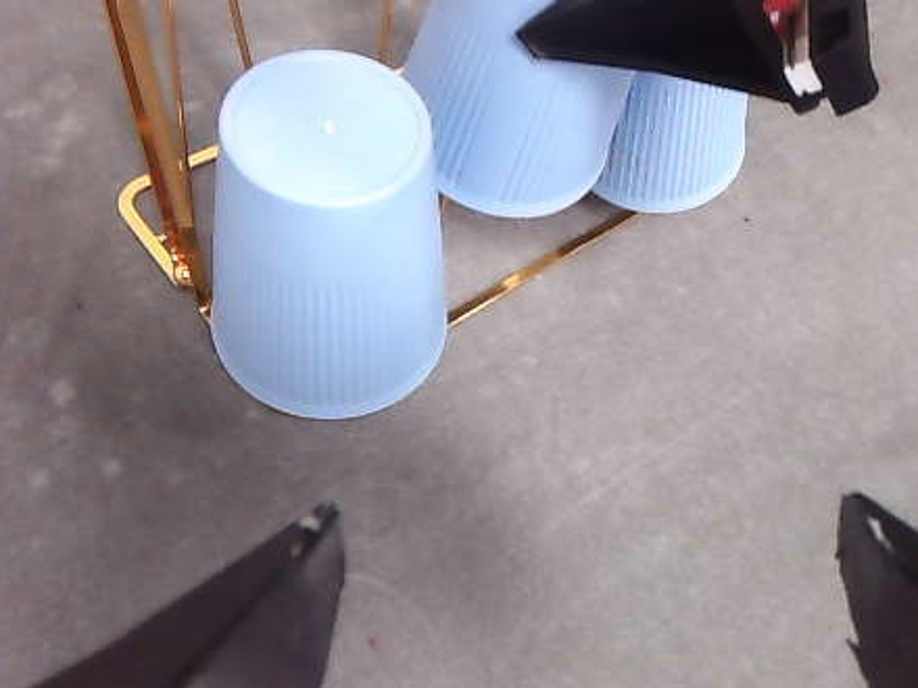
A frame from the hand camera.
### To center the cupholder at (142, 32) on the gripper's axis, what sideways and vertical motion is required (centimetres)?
left 12.8 centimetres, up 4.8 centimetres

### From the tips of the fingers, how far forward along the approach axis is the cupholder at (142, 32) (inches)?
6.8 inches

